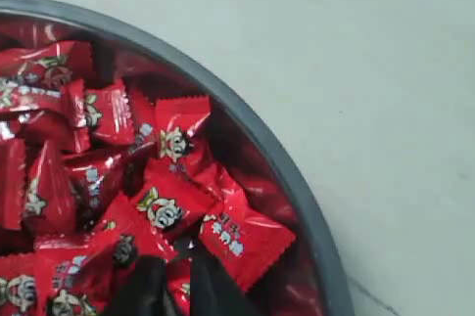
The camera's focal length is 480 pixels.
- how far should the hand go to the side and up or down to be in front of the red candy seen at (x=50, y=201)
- left by 0.041 m, up by 0.005 m
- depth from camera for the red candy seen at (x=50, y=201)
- 0.155 m
